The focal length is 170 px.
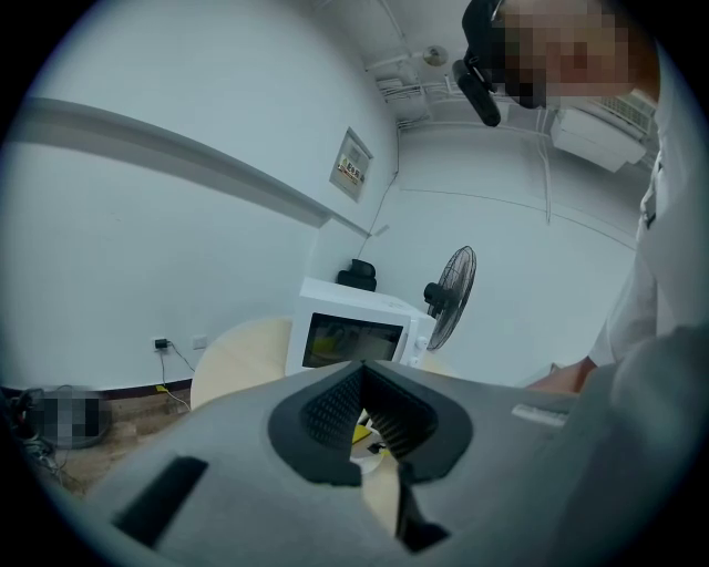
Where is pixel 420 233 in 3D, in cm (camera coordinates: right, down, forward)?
(66.6, -51.3, 168.9)

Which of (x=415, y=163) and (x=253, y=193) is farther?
(x=415, y=163)

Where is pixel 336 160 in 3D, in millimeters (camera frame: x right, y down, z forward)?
(-174, -966, 1156)

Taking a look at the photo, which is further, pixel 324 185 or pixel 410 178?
pixel 410 178

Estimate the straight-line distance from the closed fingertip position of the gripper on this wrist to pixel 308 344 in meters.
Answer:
0.354

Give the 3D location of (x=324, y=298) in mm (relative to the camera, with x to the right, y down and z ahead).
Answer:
(-86, 44, 417)

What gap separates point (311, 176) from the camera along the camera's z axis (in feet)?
3.397

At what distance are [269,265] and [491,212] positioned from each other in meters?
2.051

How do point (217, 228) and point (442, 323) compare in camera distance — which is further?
point (442, 323)

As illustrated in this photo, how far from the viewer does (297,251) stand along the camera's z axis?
1321 millimetres

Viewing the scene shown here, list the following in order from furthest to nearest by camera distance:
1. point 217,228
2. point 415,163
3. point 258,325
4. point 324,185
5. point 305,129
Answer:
1. point 415,163
2. point 324,185
3. point 305,129
4. point 217,228
5. point 258,325

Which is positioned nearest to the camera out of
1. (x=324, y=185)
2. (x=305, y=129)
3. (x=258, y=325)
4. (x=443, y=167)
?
(x=258, y=325)

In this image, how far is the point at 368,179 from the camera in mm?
1554

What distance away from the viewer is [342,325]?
0.431 m

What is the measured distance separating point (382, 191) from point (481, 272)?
139.3 centimetres

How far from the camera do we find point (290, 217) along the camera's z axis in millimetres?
1176

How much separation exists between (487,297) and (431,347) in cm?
74.9

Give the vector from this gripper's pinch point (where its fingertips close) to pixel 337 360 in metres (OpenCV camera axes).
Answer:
(-0.067, 0.175, 0.341)

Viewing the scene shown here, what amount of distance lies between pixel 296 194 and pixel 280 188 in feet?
0.372

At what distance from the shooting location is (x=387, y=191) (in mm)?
1875

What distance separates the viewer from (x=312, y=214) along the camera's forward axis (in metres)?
1.331

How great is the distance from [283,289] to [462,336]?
1.696 metres

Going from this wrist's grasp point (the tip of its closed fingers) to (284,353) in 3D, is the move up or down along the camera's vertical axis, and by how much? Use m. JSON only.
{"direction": "down", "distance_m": 0.199}

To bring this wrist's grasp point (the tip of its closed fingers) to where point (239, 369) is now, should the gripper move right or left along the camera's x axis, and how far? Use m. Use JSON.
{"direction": "left", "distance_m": 0.339}

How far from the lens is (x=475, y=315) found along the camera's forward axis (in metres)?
1.380

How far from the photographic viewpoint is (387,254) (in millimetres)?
1864

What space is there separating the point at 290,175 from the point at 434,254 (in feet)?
4.739
